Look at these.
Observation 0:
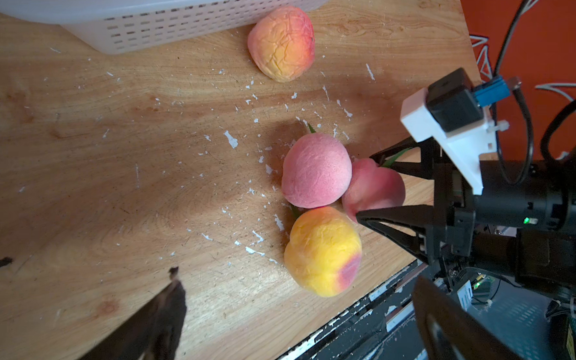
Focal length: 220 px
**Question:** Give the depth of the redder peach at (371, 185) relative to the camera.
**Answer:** Looks like 24.0 centimetres.

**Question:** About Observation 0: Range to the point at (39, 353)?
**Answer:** It's roughly 17.1 centimetres from the lens.

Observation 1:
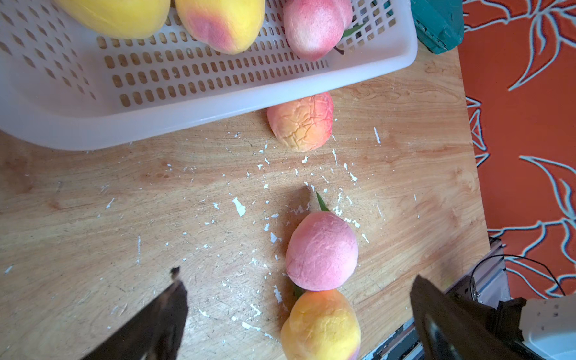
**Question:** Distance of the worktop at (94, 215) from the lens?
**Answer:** The depth is 18.0 centimetres.

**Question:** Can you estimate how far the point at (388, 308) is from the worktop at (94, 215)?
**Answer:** About 39.1 centimetres.

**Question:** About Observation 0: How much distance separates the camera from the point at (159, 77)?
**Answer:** Roughly 21.5 centimetres.

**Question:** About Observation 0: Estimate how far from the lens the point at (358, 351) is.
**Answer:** It's 29.6 centimetres away.

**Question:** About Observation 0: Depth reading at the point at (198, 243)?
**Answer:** Its depth is about 22.1 centimetres.

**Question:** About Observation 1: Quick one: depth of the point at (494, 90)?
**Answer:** It's 56.0 centimetres away.

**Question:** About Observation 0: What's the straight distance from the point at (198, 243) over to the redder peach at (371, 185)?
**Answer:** Just about 19.0 centimetres.

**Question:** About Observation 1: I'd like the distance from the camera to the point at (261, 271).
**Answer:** It's 24.8 centimetres away.

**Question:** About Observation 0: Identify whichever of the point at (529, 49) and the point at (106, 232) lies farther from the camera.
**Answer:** My answer is the point at (529, 49).

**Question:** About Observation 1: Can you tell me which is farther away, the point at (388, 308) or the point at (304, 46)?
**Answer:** the point at (388, 308)

